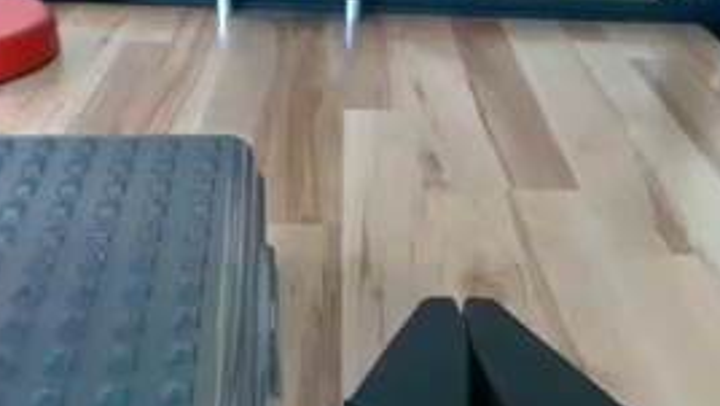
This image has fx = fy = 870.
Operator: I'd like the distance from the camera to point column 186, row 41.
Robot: 66.4 cm
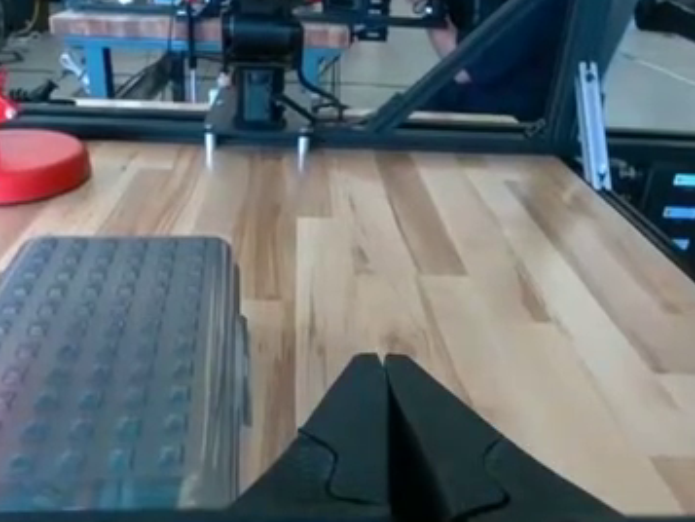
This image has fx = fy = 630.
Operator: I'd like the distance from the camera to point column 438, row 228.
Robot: 55.7 cm
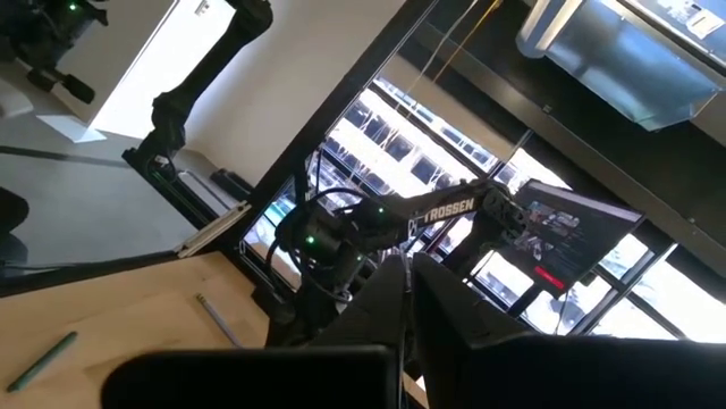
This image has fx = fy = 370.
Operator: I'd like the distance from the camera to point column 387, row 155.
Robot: 338.8 cm
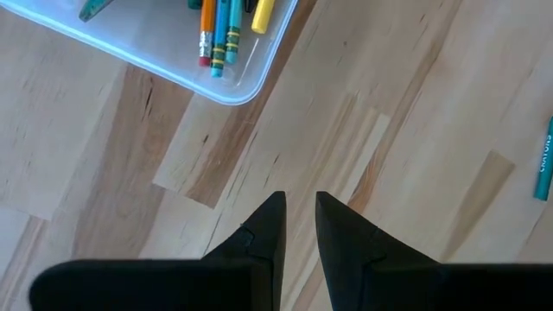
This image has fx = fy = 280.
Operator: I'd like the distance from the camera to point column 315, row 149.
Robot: 20.0 cm
